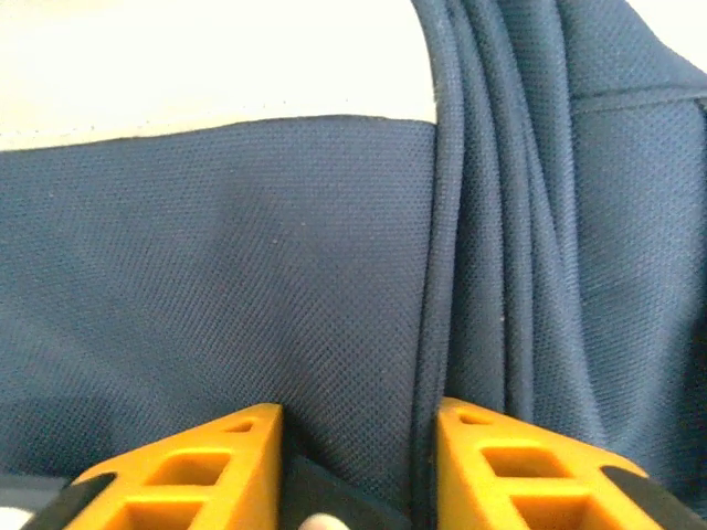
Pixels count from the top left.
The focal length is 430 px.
Find the real distance, not the image one, between the point at x=415, y=435 and the navy bag fabric at x=275, y=276.
A) 1.1 inches B) 0.5 inches C) 0.8 inches D) 1.5 inches
D) 1.5 inches
Can you tell how far the point at x=222, y=184 is from the camera?
A) 4.4 inches B) 2.0 inches C) 3.0 inches
C) 3.0 inches
What's the distance to the point at x=415, y=435 from the camera position?
A) 3.1 inches B) 1.8 inches
A) 3.1 inches
